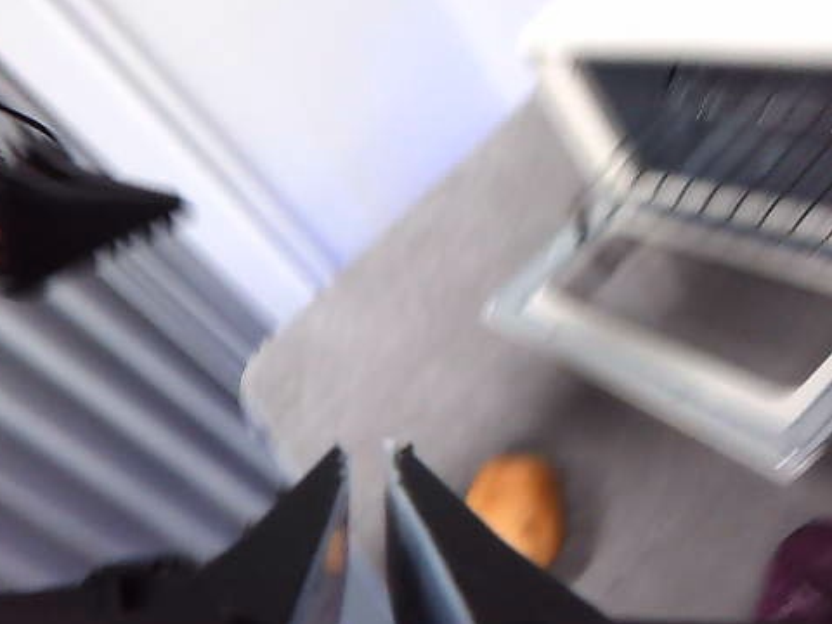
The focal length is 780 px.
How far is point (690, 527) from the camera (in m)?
0.48
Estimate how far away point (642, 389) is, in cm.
54.5
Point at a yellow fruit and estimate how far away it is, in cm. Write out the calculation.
Location: (513, 496)
Endpoints: (486, 463), (562, 539)
Apparent span = sqrt((562 - 486)^2 + (539 - 463)^2) = 107 px
True span: about 6.8 cm
Distance = focal length * true span / apparent span = 780 * 6.8 / 107 = 49.6 cm
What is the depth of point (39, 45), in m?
1.13
